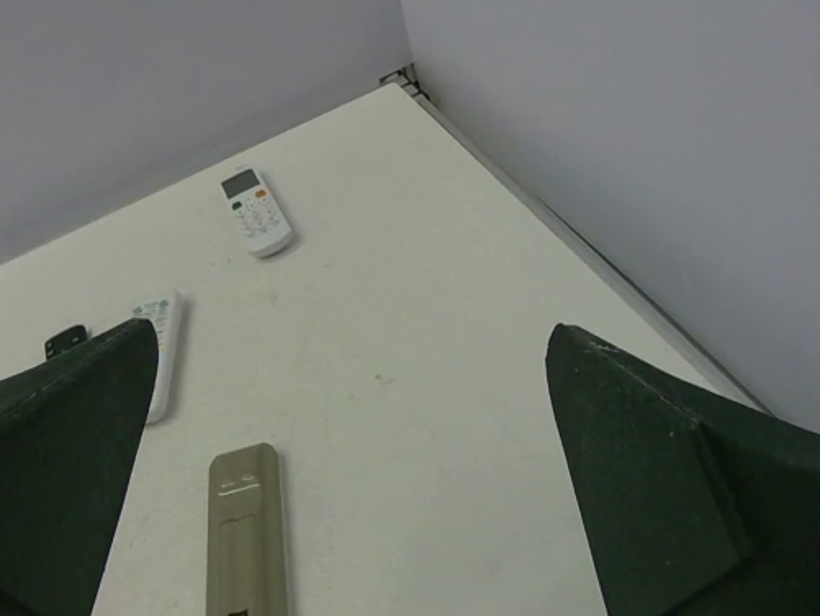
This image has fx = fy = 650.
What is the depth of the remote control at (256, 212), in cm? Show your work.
Actual size ≈ 4.1 cm
Opposite edges: (237, 222), (275, 203)
Apparent size = √((275 - 237)² + (222 - 203)²) = 42 px
Depth = focal length × actual size / apparent size = 650 × 4.1 / 42 = 63.5 cm
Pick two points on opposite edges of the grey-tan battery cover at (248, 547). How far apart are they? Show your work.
Actual size ≈ 4.8 cm
Opposite edges: (208, 547), (283, 547)
Apparent size = 283 - 208 = 75 px
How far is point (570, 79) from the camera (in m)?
0.45
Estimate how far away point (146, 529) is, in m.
0.44
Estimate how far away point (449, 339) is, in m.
0.48
